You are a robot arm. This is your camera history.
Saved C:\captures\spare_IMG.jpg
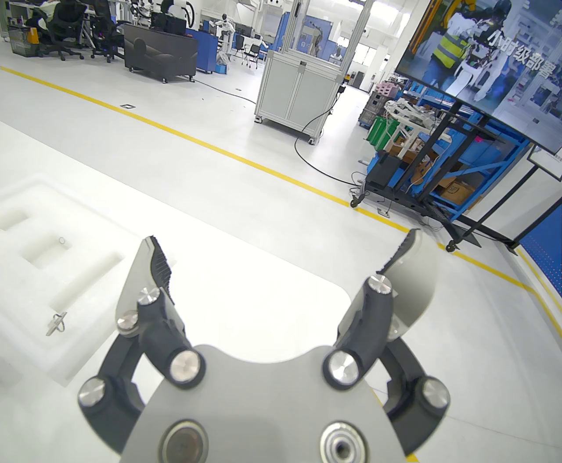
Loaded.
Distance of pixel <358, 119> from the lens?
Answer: ~514 cm
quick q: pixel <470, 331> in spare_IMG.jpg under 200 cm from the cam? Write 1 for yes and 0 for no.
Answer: 1
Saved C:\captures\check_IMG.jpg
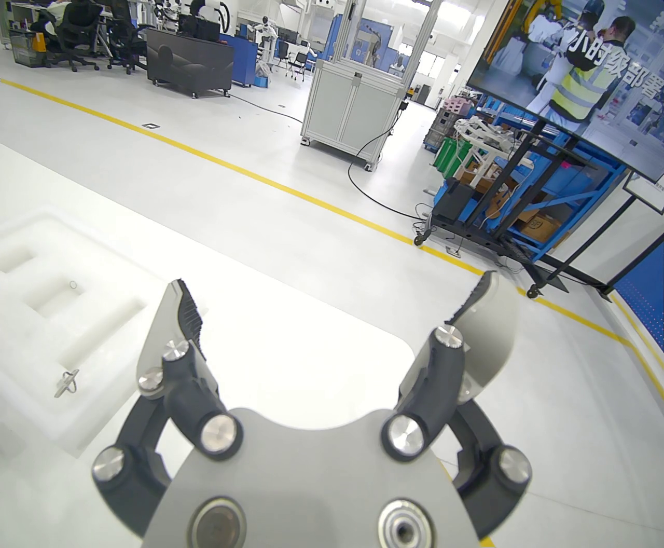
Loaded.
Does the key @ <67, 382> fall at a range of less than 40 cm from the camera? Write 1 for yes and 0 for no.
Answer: 1
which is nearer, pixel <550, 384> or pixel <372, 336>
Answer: Pixel <372, 336>
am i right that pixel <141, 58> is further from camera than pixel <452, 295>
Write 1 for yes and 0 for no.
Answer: 1
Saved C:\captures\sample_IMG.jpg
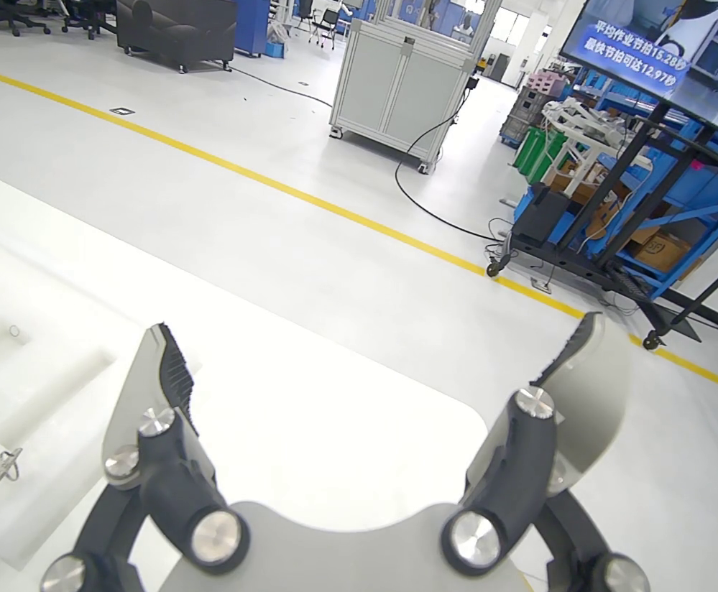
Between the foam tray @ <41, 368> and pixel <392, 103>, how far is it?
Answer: ~289 cm
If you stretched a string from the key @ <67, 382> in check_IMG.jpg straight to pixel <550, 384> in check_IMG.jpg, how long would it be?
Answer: ~182 cm
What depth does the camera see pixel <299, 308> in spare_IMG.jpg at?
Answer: ~36 cm
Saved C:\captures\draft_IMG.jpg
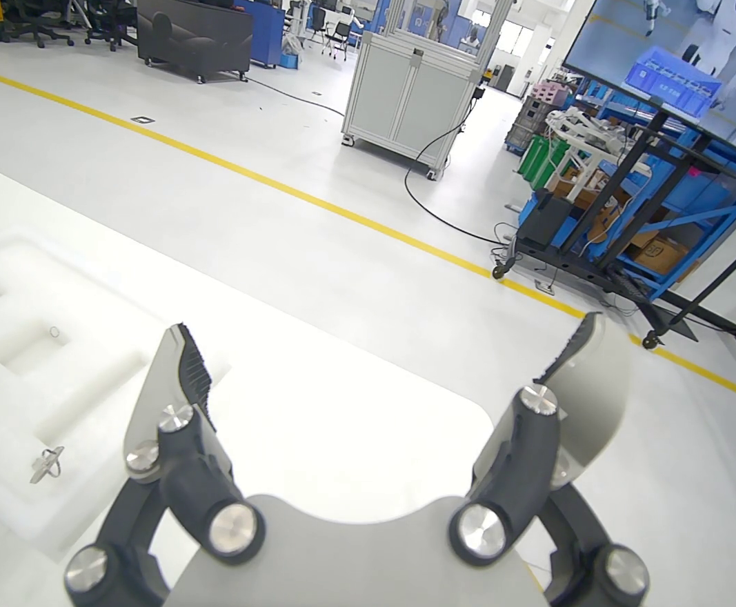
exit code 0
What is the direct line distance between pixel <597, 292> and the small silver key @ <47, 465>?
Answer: ~259 cm
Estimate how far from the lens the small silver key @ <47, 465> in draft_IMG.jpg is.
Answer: ~22 cm
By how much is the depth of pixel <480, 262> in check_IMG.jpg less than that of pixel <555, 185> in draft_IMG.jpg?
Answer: 51 cm
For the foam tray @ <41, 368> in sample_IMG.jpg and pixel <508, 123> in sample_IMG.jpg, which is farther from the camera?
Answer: Pixel <508, 123> in sample_IMG.jpg
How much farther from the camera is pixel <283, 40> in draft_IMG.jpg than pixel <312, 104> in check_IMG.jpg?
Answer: 220 cm
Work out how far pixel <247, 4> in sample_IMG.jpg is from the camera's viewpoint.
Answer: ~421 cm
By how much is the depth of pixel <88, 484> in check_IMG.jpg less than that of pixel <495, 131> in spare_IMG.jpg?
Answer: 144 cm
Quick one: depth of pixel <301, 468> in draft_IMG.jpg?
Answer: ~31 cm
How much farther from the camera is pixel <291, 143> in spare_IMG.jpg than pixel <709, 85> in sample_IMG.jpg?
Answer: 128 cm
